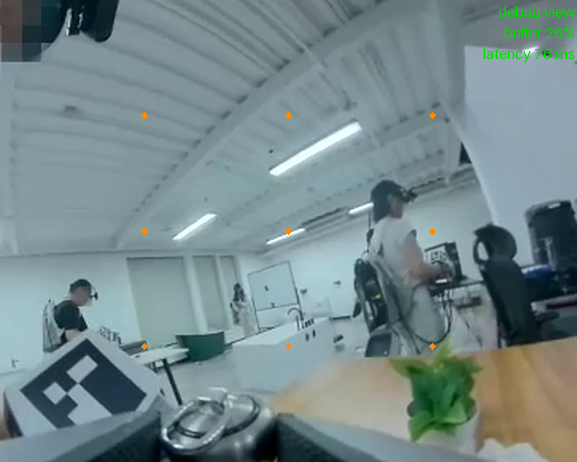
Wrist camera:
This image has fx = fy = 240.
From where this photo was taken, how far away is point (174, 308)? 423 cm
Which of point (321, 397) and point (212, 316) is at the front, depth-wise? point (321, 397)
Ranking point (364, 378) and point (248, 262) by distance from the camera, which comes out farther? point (248, 262)
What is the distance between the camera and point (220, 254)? 502 cm
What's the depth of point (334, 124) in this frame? 318 cm
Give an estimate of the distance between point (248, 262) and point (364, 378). 463 cm
